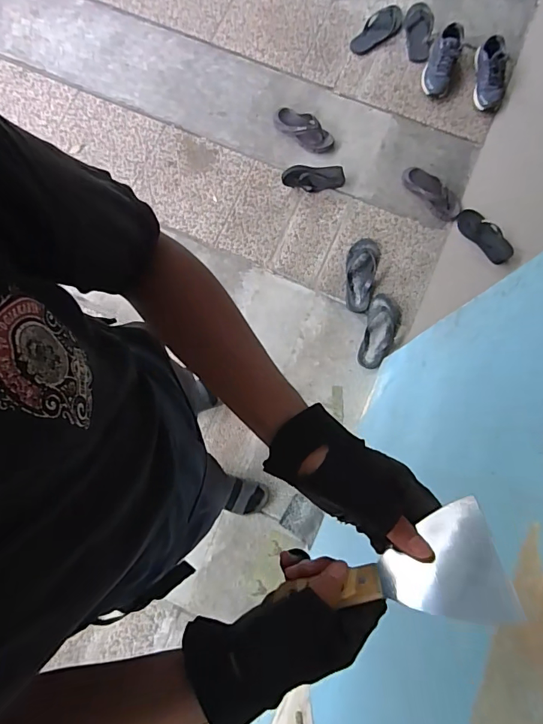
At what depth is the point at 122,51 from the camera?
1840 mm

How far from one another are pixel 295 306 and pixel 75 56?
4.761ft

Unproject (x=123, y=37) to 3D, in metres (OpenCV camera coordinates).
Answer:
(-0.642, -1.411, 1.860)

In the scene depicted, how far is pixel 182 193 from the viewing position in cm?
172.6

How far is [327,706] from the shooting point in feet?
2.154

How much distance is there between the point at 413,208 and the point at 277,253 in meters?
0.565

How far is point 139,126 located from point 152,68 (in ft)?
0.854

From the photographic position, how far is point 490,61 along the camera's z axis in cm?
171.0

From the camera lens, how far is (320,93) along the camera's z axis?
178.3 cm

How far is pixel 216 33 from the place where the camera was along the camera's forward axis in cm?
187.0

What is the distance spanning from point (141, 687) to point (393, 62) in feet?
7.410

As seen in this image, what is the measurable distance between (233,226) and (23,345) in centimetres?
156.6

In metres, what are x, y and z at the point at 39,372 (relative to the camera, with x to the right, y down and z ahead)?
(-0.132, 0.006, 0.244)

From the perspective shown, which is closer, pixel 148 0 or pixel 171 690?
pixel 171 690

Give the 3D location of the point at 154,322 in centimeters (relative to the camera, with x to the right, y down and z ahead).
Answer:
(-11.7, -3.9, 42.6)

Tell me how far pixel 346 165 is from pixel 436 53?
0.611 m

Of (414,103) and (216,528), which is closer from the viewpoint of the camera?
(216,528)

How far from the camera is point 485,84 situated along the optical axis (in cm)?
176.3

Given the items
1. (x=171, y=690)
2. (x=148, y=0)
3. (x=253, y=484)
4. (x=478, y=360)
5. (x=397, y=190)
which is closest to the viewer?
(x=171, y=690)

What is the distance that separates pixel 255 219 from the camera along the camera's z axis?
1710mm

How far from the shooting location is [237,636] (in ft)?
1.182

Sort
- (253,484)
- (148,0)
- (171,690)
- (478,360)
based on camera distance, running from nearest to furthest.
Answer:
(171,690) < (478,360) < (253,484) < (148,0)

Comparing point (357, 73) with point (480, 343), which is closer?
point (480, 343)
